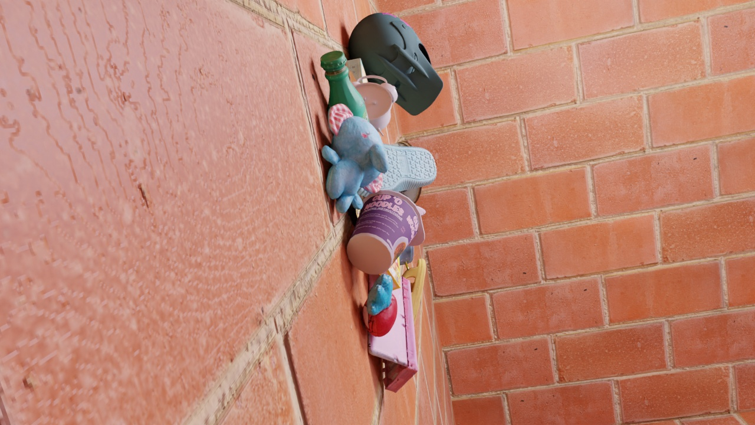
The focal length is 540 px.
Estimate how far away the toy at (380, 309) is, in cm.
95.7
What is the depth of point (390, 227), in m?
0.901
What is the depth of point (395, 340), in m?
1.036
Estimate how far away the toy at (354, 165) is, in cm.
90.3
